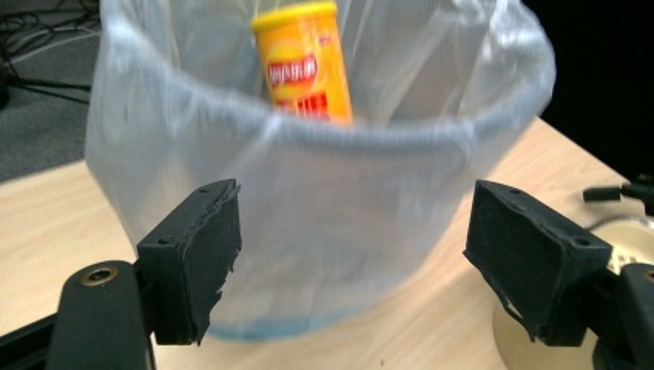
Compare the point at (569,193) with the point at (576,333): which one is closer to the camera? The point at (576,333)
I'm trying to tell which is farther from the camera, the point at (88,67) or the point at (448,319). The point at (88,67)
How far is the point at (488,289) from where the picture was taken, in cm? Approximately 38.1 centimeters
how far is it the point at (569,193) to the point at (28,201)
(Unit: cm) Approximately 72.3 centimeters
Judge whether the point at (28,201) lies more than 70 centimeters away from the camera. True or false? False
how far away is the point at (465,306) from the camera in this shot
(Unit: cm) Approximately 36.5 centimeters
